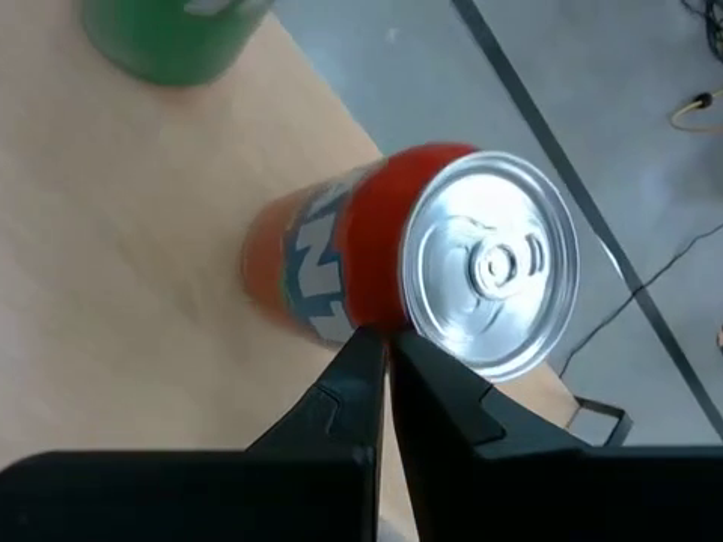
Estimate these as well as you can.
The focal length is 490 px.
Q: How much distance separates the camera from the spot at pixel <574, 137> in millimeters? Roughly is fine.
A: approximately 1726 millimeters
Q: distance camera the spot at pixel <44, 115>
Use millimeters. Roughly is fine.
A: approximately 178 millimeters
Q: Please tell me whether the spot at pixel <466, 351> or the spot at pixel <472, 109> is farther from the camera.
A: the spot at pixel <472, 109>
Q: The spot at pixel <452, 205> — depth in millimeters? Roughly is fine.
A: approximately 115 millimeters
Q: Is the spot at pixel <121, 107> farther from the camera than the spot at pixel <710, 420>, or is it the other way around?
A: the spot at pixel <710, 420>
